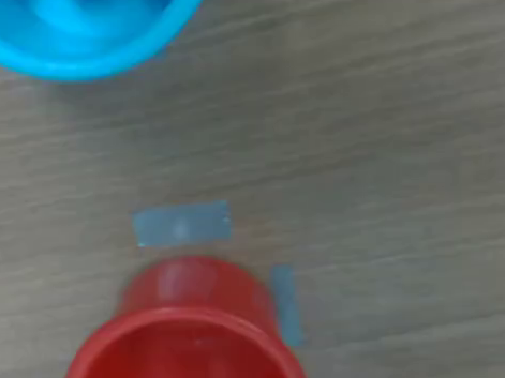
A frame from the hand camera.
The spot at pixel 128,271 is 0.0 in above the table.
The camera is 11.2 in above the table.
